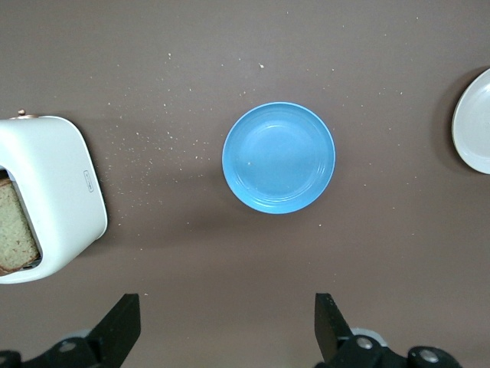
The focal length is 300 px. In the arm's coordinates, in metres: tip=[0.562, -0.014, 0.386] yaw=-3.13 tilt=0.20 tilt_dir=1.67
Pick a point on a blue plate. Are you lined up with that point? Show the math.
Blue plate: pixel (278, 149)
Where the gripper would land: (237, 162)
Error right in the picture ≈ 0.073 m
Error up in the picture ≈ 0.019 m
Picture right, in the arm's axes = (cos(yaw), sin(yaw)) = (cos(-3.13), sin(-3.13)) = (-1.000, -0.012)
Picture up, in the arm's axes = (-sin(yaw), cos(yaw)) = (0.012, -1.000)
Move = error right * picture right + error up * picture up = 0.073 * (-1.000, -0.012) + 0.019 * (0.012, -1.000) = (-0.073, -0.020) m
New position = tip + move = (0.562, -0.014) + (-0.073, -0.020) = (0.489, -0.034) m
Distance to move = sqrt((-0.073)^2 + (-0.020)^2) = 0.076 m
Lined up (within 0.02 m)? 0.076 >= 0.02, so no
